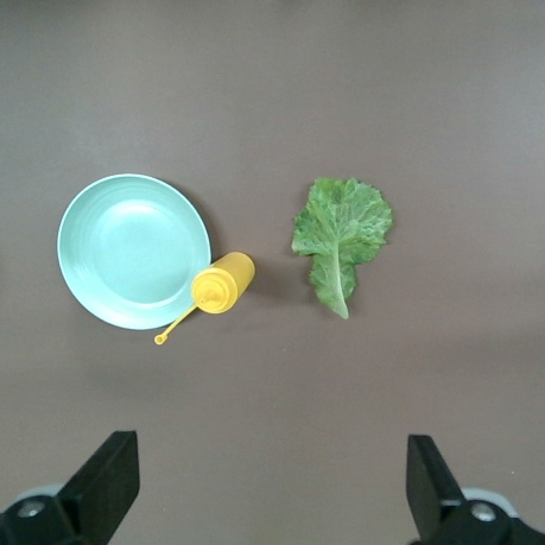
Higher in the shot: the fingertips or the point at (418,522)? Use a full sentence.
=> In the shot, the fingertips appear higher than the point at (418,522).
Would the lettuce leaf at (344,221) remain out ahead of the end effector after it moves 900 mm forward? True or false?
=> False.
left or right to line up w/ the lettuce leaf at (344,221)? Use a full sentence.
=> The lateral correction needed for the lettuce leaf at (344,221) is to the right.
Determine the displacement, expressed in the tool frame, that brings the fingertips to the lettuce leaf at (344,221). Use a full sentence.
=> Move 62 mm to the right, 81 mm up and 419 mm forward.
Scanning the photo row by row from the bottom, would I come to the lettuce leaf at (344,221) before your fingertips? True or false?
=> False.
